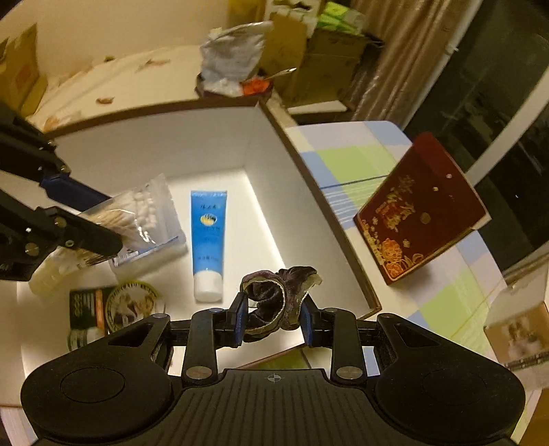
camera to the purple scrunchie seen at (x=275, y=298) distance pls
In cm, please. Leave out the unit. 11.6
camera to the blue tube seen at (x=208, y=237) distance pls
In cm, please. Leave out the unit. 24.4
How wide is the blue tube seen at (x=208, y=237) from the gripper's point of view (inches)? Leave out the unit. 1.2
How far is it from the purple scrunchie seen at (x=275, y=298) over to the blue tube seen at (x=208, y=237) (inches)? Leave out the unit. 5.7
